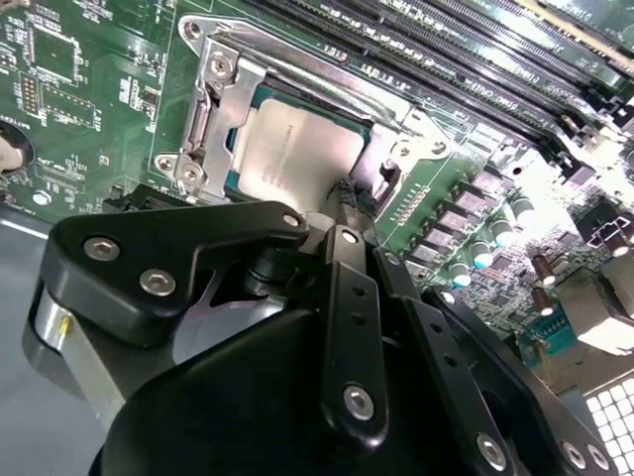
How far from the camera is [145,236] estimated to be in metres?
0.082

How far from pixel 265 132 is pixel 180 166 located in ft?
0.135

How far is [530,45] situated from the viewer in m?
0.118

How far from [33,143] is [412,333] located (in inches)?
6.73

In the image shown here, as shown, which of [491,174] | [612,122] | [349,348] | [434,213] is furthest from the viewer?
[434,213]

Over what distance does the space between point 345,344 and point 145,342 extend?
3.6 cm

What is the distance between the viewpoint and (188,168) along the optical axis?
0.155m

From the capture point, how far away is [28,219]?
191 mm

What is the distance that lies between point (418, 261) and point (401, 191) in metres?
0.035

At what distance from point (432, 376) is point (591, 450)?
39mm

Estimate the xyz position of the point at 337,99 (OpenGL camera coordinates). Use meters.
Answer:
(0.008, 0.047, -0.134)

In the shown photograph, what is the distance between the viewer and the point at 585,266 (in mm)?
174

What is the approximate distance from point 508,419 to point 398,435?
38 millimetres

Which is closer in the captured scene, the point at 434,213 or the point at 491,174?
the point at 491,174

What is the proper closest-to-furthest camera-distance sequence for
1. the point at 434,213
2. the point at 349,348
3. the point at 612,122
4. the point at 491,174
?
1. the point at 349,348
2. the point at 612,122
3. the point at 491,174
4. the point at 434,213

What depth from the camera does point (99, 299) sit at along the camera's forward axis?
0.068 meters

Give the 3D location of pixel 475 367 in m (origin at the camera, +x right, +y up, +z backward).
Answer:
(0.042, -0.035, -0.103)

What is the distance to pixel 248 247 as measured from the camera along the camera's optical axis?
0.100 m

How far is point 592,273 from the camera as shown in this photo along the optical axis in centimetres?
17.3

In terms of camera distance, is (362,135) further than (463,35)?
Yes

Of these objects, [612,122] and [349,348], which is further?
[612,122]

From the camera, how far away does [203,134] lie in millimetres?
146

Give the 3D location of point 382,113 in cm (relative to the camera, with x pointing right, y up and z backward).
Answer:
(2.3, 4.3, -13.6)
